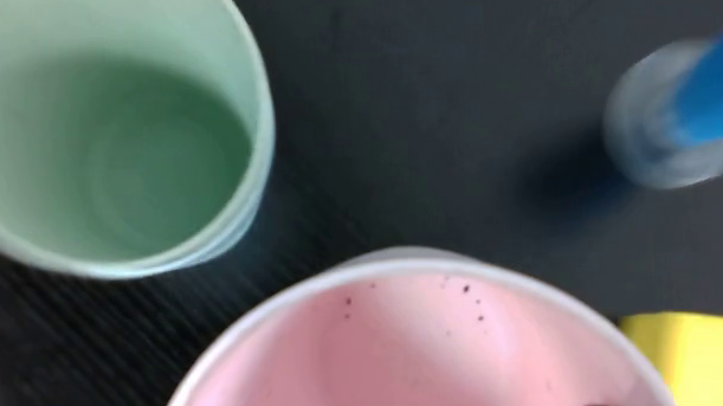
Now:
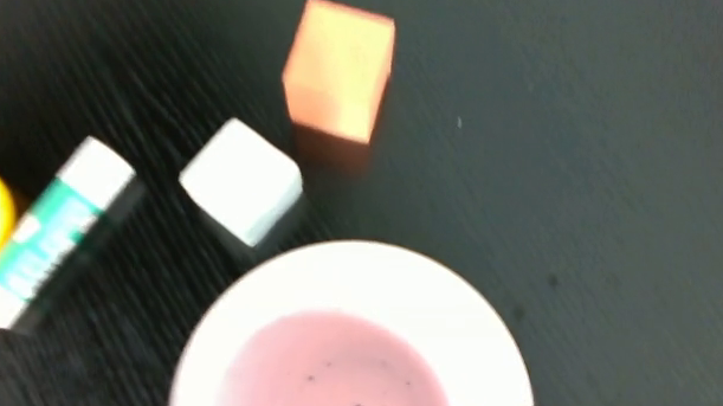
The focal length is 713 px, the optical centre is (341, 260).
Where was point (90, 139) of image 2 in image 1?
out of view
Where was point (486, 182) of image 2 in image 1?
out of view
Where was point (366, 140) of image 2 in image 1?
out of view
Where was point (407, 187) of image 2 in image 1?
out of view
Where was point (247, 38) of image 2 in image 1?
out of view
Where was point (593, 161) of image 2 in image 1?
out of view
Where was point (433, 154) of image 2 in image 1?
out of view
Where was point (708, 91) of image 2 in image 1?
out of view
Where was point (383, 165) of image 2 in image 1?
out of view
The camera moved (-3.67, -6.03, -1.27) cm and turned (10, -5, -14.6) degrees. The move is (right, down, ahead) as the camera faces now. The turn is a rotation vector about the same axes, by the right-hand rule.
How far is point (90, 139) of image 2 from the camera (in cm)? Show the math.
In image 1: out of view, so can't triangulate
Depth by eye ≈ 32.2 cm
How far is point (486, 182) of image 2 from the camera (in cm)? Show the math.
In image 1: out of view, so can't triangulate
Depth by eye ≈ 31.9 cm
